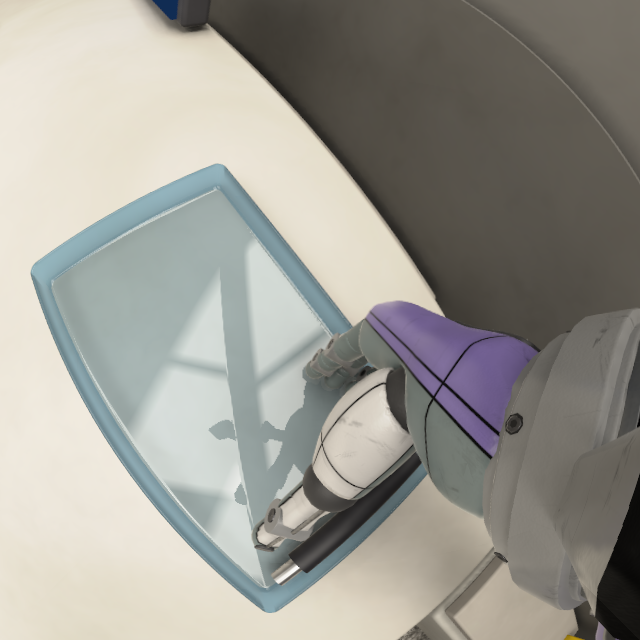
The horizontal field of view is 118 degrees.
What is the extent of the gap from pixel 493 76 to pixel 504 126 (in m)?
0.091

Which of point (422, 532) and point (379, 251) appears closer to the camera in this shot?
point (422, 532)

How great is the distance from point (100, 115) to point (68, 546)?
42.4 cm

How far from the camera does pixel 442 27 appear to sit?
34.6 centimetres

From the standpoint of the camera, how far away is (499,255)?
0.522 meters

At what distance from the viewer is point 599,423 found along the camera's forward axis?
29 millimetres

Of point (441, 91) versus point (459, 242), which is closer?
point (441, 91)

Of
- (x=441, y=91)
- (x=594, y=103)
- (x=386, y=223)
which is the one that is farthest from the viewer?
(x=386, y=223)

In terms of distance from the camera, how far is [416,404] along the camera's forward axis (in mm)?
72

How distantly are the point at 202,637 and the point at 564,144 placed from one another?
71.3 cm

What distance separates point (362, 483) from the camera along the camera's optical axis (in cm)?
9.0

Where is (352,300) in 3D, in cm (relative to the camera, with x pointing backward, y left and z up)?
(-26.2, -2.7, 1.6)

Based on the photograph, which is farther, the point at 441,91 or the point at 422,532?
the point at 441,91

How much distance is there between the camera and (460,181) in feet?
1.693

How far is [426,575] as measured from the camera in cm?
20.4

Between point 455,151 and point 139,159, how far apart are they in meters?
0.524

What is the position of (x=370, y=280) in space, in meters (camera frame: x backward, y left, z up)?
(-0.274, -0.045, 0.035)

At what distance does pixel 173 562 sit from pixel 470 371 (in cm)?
23.1

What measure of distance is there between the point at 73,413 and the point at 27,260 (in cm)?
14.1

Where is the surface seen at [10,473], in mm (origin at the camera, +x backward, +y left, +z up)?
(-131, 236, -117)

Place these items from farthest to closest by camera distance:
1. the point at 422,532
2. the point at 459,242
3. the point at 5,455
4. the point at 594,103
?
1. the point at 459,242
2. the point at 594,103
3. the point at 422,532
4. the point at 5,455

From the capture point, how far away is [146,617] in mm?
130

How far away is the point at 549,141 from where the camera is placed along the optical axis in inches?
13.16
